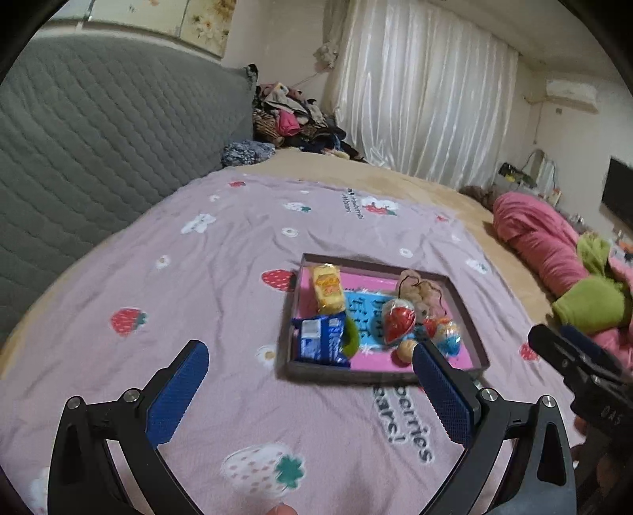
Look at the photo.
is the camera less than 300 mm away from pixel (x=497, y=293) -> No
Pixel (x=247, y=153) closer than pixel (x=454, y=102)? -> Yes
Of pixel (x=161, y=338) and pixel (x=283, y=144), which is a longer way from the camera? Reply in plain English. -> Pixel (x=283, y=144) is the more distant one.
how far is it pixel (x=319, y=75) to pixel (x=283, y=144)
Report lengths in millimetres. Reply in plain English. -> They're about 1209 mm apart.
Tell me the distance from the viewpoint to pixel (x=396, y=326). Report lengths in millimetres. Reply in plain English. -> About 320 mm from the camera.
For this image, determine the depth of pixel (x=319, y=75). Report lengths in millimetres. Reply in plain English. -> About 1941 mm from the camera.
